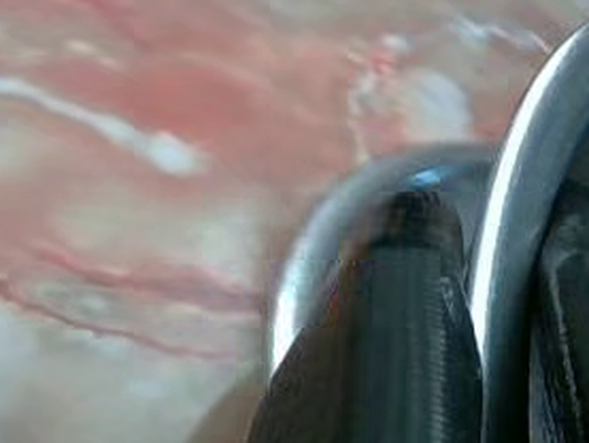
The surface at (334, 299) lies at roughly 7.7 cm from the camera.
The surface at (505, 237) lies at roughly 8.3 cm from the camera.
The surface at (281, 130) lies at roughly 27.3 cm from the camera.
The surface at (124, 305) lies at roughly 20.0 cm from the camera.
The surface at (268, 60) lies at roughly 30.1 cm from the camera.
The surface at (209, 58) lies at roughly 28.8 cm from the camera.
